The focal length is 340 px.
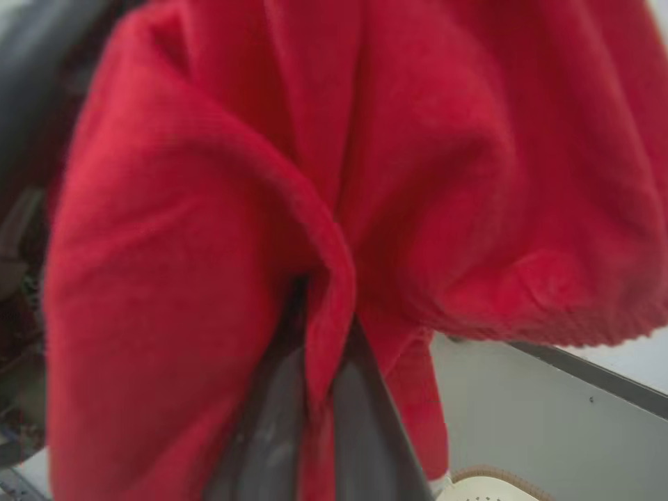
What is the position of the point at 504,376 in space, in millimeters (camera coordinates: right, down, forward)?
(387, 284, 750)

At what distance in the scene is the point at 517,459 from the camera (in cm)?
57.0

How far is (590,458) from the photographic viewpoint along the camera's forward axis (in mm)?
530

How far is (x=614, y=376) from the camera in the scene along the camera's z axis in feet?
1.998

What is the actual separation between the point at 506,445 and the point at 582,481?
0.126 metres

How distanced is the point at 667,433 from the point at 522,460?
0.239m

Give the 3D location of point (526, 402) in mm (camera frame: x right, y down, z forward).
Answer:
(397, 312, 671)

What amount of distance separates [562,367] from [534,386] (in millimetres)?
75

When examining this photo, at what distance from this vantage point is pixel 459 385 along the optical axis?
0.756m

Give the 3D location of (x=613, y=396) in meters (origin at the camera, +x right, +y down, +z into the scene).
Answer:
(0.536, 0.278, 0.615)

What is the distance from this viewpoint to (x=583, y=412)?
607 mm

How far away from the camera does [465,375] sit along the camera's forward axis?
2.522ft

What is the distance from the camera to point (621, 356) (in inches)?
23.01

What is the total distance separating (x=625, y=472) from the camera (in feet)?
1.611

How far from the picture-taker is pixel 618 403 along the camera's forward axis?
59.9 cm

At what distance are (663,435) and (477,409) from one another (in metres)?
0.303
